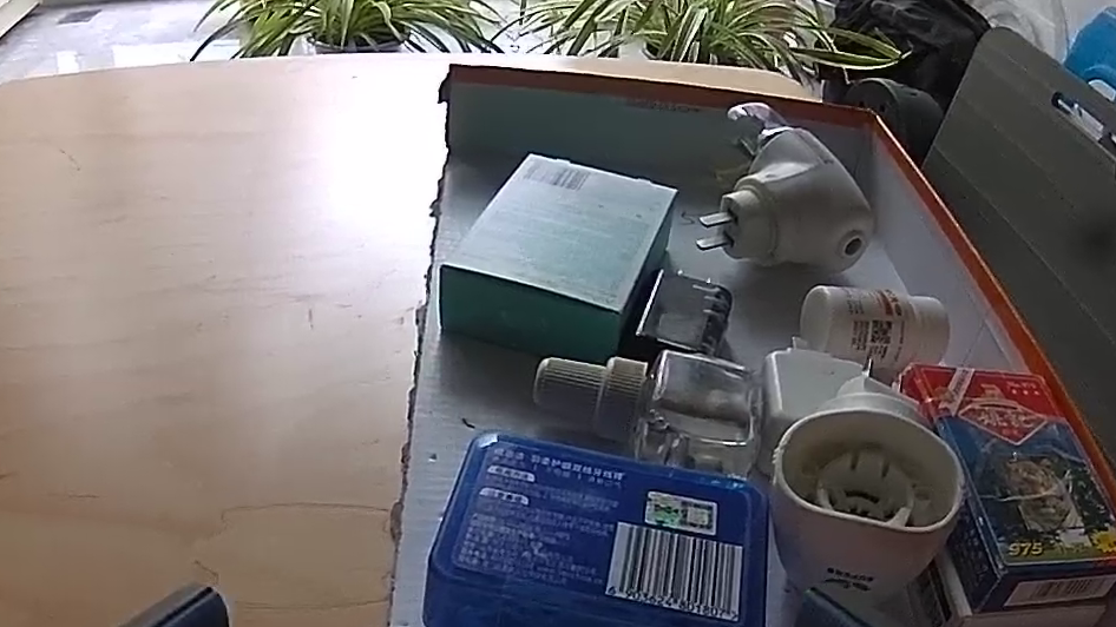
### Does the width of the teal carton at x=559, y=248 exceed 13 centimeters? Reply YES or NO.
NO

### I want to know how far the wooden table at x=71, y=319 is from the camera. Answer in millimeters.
That's 328 millimeters.

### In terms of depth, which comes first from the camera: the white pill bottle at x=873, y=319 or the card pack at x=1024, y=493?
The card pack is nearer.

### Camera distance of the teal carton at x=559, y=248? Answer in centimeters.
32.5 centimeters.

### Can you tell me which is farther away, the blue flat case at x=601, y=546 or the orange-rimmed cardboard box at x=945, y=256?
The orange-rimmed cardboard box, by depth.

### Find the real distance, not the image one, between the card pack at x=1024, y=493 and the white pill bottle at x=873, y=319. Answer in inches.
Roughly 4.0 inches in a straight line.

